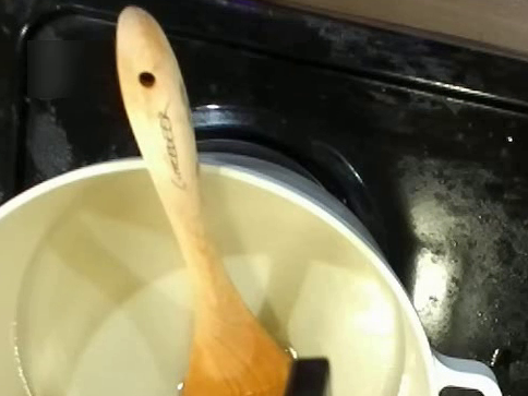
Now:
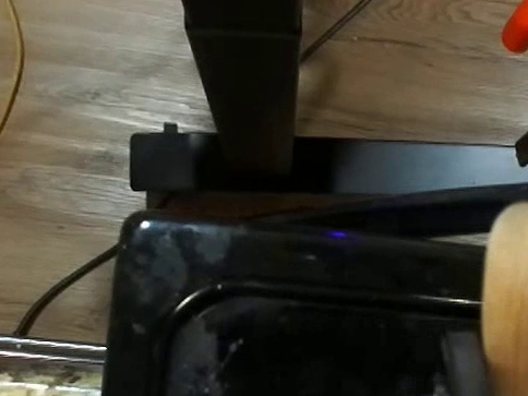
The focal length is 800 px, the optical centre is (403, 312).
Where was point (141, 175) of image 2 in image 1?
out of view
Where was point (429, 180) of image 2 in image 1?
out of view
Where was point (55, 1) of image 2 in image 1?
out of view
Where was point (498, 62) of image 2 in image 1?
out of view
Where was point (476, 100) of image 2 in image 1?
out of view
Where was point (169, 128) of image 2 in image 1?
out of view
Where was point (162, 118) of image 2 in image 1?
out of view
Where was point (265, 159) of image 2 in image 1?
out of view
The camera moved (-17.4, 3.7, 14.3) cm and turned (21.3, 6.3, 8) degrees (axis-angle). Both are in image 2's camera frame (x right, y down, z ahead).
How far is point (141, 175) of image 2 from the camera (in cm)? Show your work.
In image 1: out of view, so can't triangulate
Depth ≈ 106.6 cm
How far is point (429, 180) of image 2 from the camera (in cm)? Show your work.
In image 1: out of view, so can't triangulate
Depth ≈ 112.8 cm
